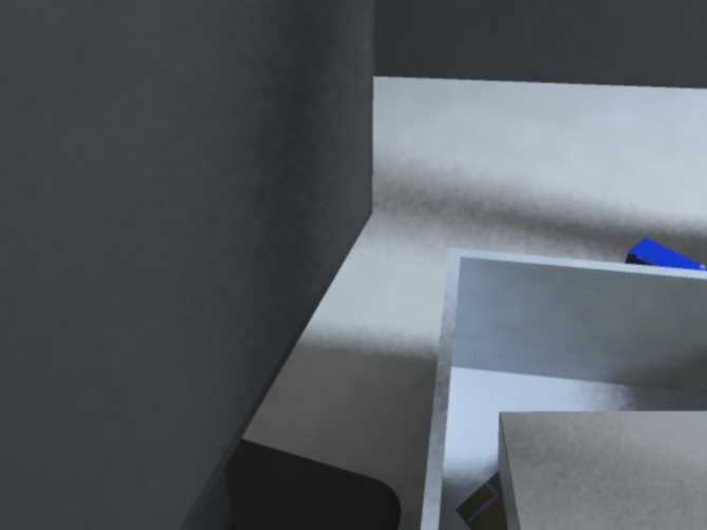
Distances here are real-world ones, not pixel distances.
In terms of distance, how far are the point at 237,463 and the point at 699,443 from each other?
1.008 ft

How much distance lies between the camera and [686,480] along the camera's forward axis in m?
0.42

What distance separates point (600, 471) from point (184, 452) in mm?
226

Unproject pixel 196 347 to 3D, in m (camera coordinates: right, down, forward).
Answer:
(-0.072, 0.038, 0.360)

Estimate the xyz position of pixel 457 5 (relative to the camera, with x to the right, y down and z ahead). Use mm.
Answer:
(128, -320, 963)

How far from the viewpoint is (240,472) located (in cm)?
55.6

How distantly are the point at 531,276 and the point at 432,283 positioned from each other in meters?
0.17

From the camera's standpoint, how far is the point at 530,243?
765 mm

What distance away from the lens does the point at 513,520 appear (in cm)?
41.6

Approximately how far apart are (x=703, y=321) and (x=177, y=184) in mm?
419

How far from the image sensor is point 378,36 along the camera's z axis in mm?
998

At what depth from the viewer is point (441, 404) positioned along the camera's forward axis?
0.46 m

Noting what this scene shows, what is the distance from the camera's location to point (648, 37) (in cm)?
96.6

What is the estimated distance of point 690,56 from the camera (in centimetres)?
97.7

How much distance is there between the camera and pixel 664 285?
0.55m

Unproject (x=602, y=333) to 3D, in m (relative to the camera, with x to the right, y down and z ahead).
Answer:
(0.188, 0.052, 0.589)
